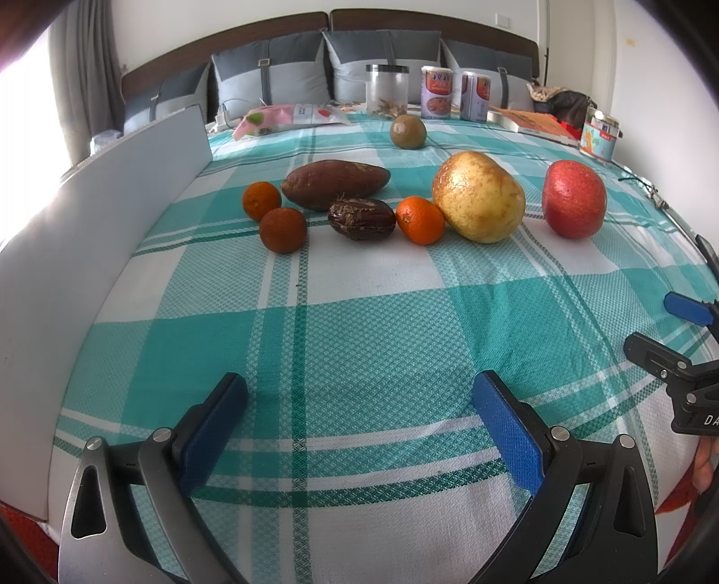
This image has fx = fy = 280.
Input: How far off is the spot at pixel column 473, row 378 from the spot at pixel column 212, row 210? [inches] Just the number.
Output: 10.0
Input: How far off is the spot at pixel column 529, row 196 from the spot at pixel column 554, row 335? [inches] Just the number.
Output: 7.1
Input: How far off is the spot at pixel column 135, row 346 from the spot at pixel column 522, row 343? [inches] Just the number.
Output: 8.6
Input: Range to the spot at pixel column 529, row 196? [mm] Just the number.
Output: 232
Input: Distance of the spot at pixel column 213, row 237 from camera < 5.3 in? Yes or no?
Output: no
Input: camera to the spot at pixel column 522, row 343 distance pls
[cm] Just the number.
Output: 12.0
